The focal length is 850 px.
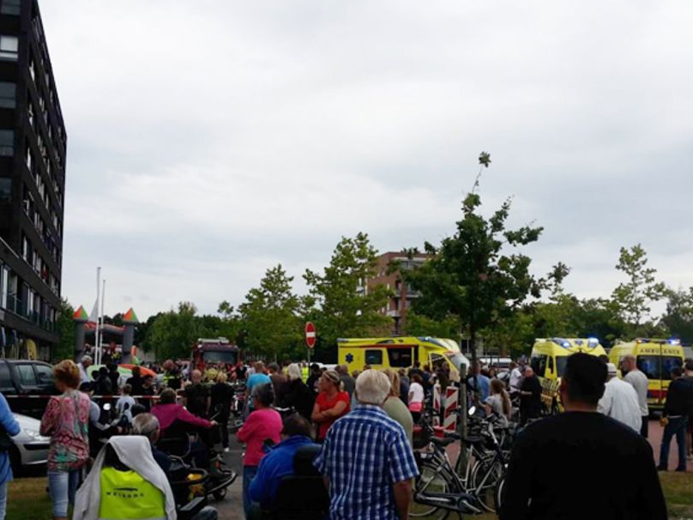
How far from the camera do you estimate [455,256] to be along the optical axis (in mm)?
13611

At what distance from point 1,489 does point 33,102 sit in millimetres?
52590

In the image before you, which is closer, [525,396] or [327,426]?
[327,426]

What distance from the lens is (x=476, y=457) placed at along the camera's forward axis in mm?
10946

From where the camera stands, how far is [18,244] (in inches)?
1973

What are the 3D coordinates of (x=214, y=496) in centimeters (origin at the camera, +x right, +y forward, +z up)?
(-177, 1140, -317)

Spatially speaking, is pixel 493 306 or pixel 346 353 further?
pixel 346 353

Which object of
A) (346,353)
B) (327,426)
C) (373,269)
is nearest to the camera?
(327,426)

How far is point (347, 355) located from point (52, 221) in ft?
164

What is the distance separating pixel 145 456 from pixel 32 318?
5694 cm

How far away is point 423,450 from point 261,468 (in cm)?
584

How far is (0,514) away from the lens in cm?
719

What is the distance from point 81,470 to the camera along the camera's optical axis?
30.2ft

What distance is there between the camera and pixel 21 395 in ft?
53.0

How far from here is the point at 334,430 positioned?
196 inches

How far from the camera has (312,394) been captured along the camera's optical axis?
7851 millimetres

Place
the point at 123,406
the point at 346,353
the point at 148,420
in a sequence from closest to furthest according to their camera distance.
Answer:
the point at 148,420
the point at 123,406
the point at 346,353

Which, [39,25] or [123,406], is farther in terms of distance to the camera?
[39,25]

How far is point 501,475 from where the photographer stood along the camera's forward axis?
34.6ft

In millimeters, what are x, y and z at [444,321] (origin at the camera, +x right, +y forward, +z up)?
(1732, 15113, -1083)

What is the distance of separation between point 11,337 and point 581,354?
5073 centimetres

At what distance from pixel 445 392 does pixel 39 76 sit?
47.6m

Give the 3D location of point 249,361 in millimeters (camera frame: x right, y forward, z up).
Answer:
(-7592, 66314, -7929)
